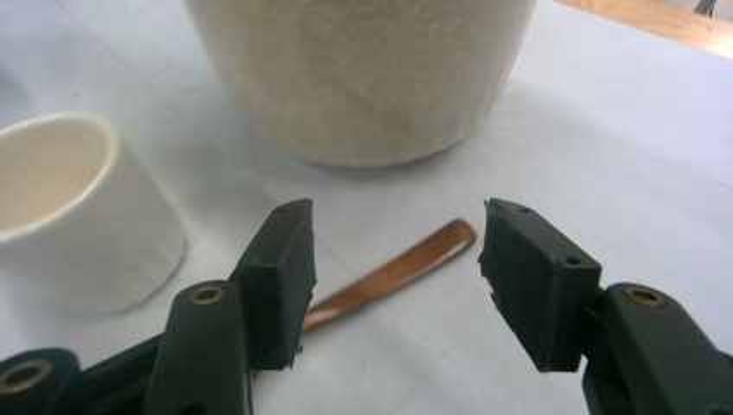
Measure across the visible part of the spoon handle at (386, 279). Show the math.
Real span ≈ 1.3 cm
Endpoints: (379, 267), (395, 292)
Span in the image = √((395 - 379)² + (292 - 267)²) = 30 px
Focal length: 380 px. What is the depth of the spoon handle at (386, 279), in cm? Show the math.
Depth = focal length × real span / span in the image = 380 × 1.3 / 30 = 16.5 cm
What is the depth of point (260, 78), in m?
0.161
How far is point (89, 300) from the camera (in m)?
0.157
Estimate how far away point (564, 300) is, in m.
0.071
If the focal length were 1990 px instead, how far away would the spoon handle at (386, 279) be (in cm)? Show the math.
Depth = focal length × real span / span in the image = 1990 × 1.3 / 30 = 86.2 cm
